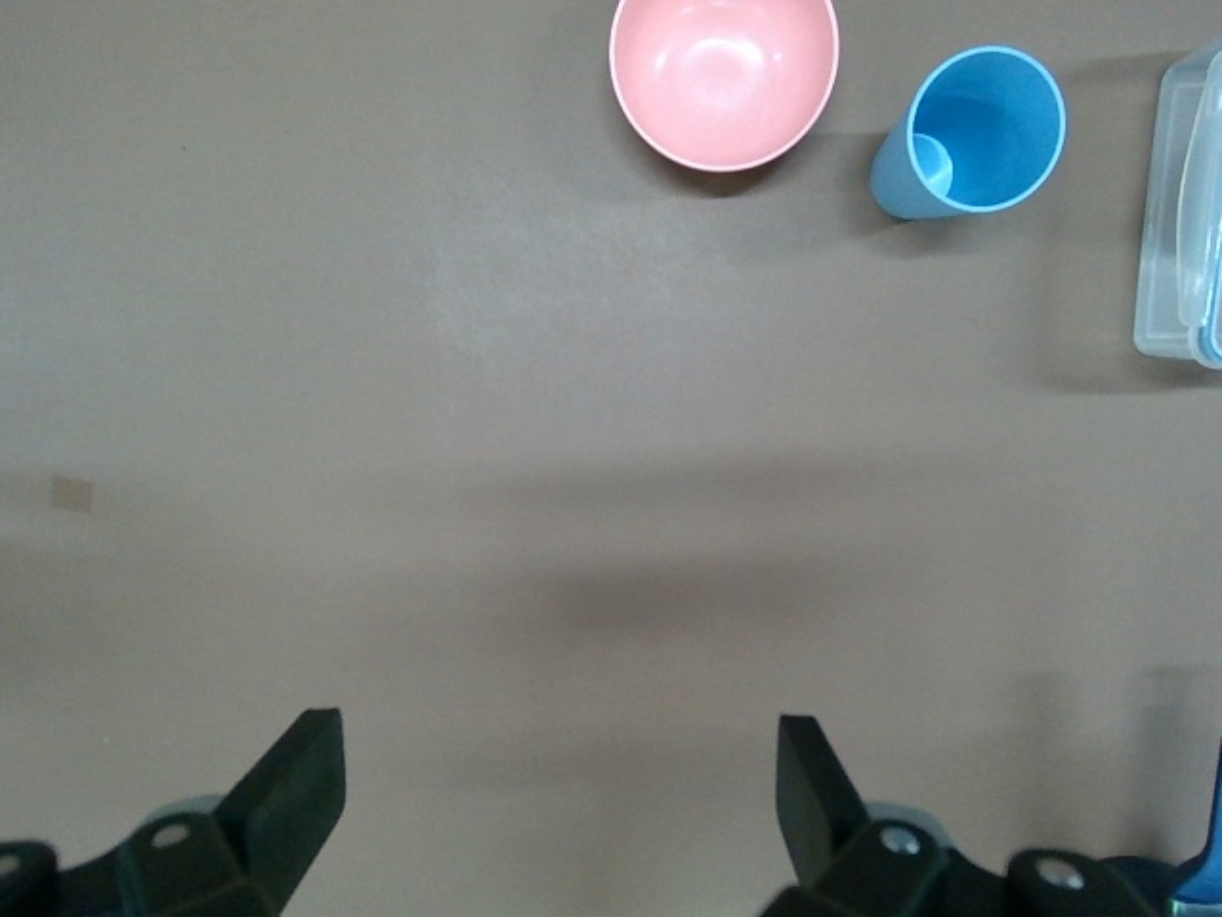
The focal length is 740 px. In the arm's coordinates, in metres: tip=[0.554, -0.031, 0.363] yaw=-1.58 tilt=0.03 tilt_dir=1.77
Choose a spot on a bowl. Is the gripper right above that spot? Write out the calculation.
Bowl: pixel (722, 81)
Going straight down, the gripper lands at: (610, 483)
Gap right in the picture ≈ 0.076 m
Gap up in the picture ≈ 0.265 m
Picture right, in the arm's axes = (cos(yaw), sin(yaw)) = (cos(-1.58), sin(-1.58)) = (-0.009, -1.000)
Picture up, in the arm's axes = (-sin(yaw), cos(yaw)) = (1.000, -0.009)
Move = gap right × picture right + gap up × picture up = 0.076 × (-0.009, -1.000) + 0.265 × (1.000, -0.009) = (0.264, -0.078) m
Target = tip + move = (0.554, -0.031) + (0.264, -0.078) = (0.818, -0.109) m
Distance to move = √(0.264² + (-0.078)²) = 0.275 m
Lined up (within 0.02 m)? 0.275 ≥ 0.02, so no
